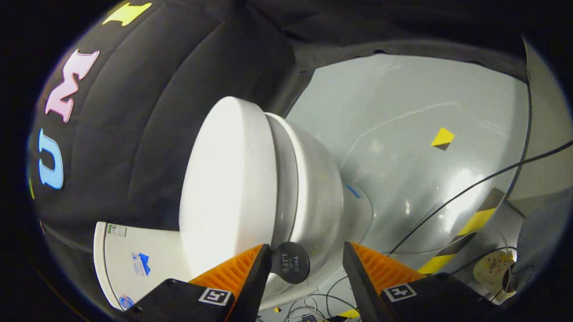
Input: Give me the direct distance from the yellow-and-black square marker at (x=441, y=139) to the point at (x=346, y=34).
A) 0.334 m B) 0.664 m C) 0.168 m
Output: B) 0.664 m
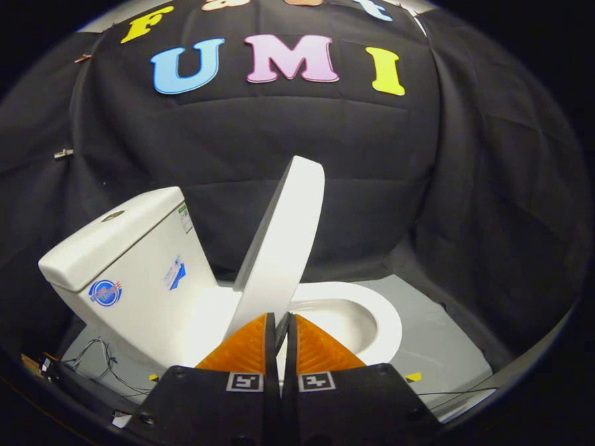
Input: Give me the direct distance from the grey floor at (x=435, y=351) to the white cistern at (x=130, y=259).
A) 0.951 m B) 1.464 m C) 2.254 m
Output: A) 0.951 m
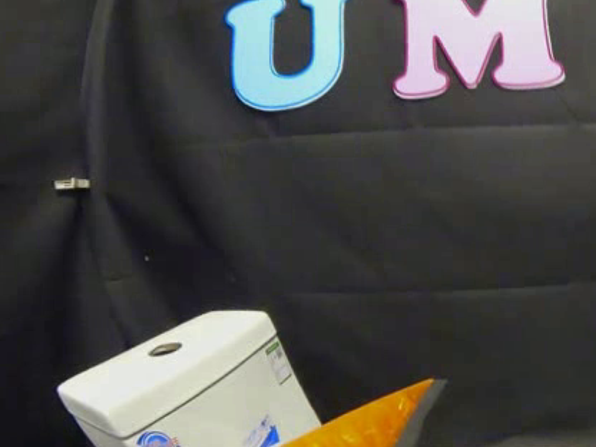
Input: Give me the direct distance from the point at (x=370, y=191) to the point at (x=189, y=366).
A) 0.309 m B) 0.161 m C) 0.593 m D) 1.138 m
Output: C) 0.593 m
